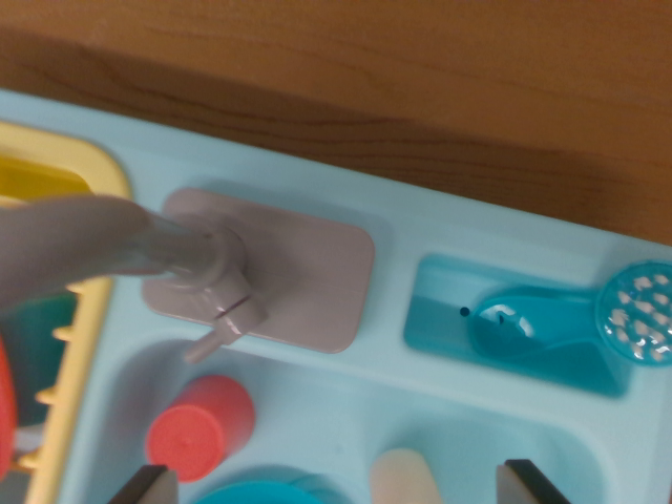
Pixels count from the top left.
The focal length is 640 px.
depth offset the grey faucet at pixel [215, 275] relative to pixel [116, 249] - 7.0 cm
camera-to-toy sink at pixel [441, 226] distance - 26.1 cm
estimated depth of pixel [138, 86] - 36.1 cm
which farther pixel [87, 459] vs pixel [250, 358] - pixel [250, 358]
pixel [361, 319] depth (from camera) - 25.6 cm
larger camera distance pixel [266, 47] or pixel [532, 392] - pixel [266, 47]
